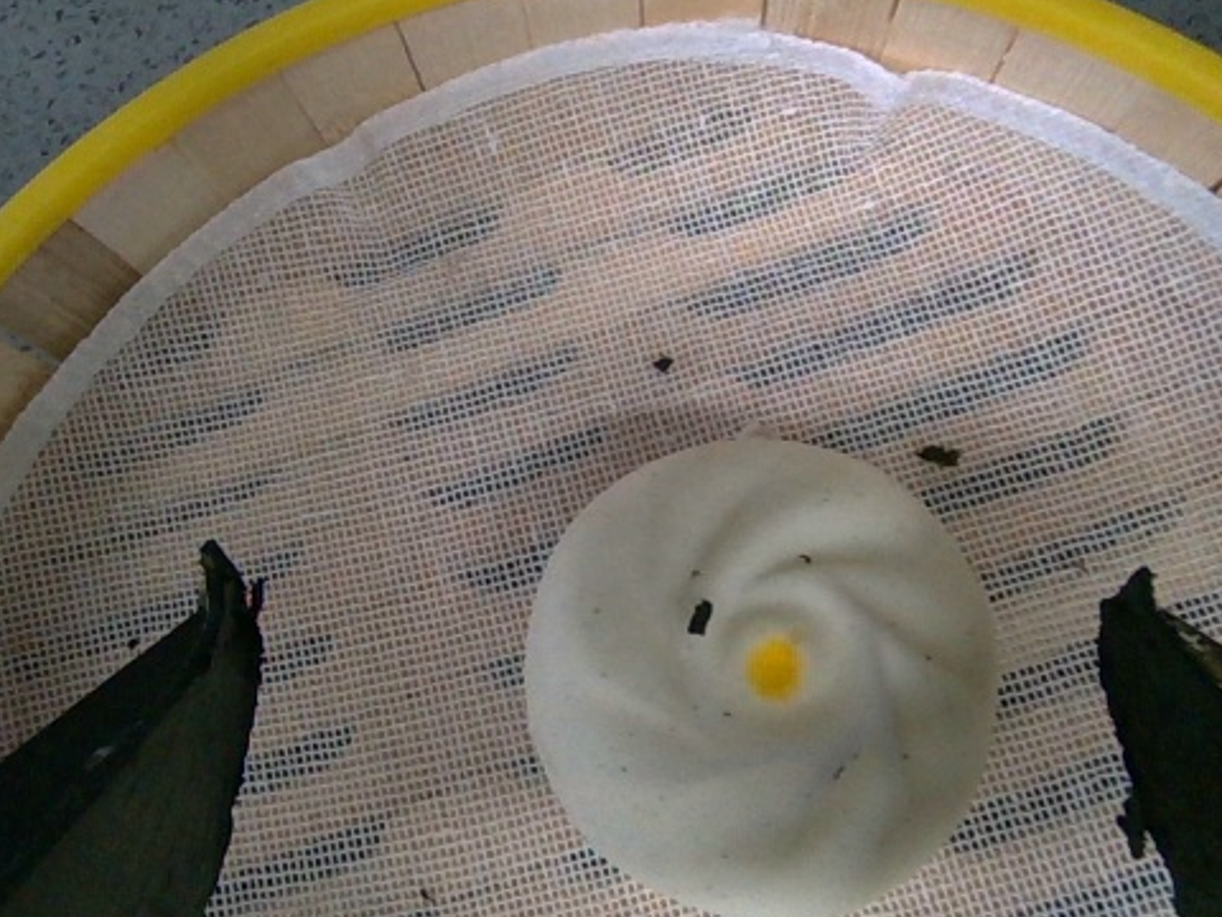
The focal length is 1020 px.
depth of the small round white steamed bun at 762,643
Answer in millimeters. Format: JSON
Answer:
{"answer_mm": 107}
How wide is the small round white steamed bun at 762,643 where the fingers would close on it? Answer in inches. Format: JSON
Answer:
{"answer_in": 2.1}
